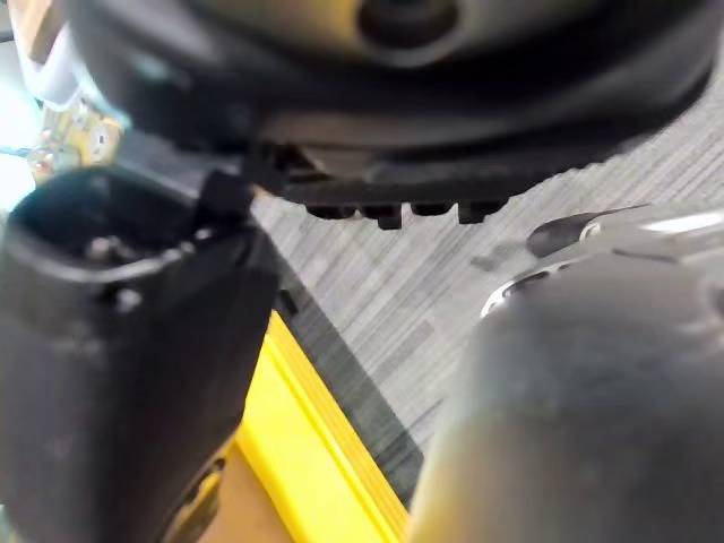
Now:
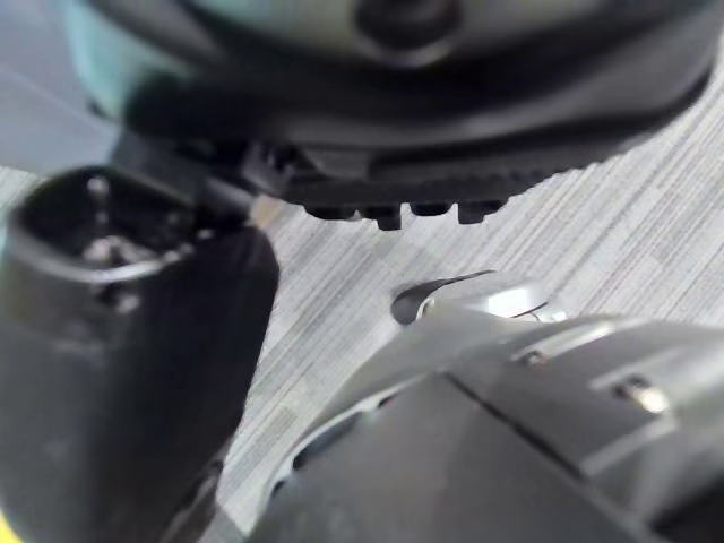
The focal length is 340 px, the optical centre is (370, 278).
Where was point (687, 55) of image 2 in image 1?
on the gripper
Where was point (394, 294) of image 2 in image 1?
[533, 229]
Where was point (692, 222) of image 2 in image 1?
out of view
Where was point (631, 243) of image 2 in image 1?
out of view
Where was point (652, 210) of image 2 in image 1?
out of view
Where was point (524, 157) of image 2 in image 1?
on the gripper
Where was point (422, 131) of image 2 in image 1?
on the gripper
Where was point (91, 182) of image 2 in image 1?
on the gripper
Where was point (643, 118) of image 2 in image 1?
on the gripper
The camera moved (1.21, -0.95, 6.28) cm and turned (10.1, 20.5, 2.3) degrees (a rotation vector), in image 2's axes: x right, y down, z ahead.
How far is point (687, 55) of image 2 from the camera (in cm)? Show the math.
In image 1: it moves with the camera, so can't triangulate
Depth by eye: about 4.1 cm
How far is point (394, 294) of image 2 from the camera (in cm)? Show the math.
In image 1: (533, 229)
Lens distortion: small
Corrected for the turn = (533, 229) rotated by (-10.1, -20.5, -2.3) degrees = (399, 288)
Parallax in y = 288 - 294 = -6 px, too small to triangulate
Depth by eye: about 59.8 cm
